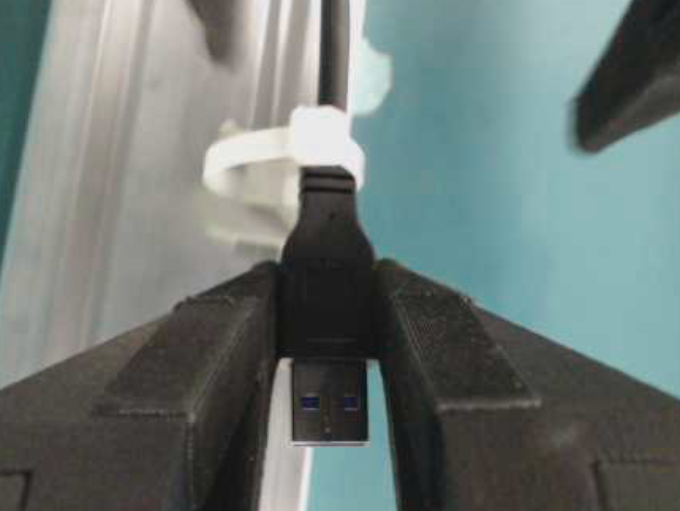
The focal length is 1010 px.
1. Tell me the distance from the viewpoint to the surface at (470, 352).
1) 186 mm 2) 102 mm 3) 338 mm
2
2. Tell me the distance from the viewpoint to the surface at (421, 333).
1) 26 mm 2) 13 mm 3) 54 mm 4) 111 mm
4
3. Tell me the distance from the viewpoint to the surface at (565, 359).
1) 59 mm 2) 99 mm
2
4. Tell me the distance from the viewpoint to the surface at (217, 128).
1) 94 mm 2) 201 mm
2
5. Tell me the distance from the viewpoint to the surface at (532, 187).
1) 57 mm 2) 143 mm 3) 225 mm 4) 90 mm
3
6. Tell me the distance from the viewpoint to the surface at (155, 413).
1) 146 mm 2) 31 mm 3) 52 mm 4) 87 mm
4
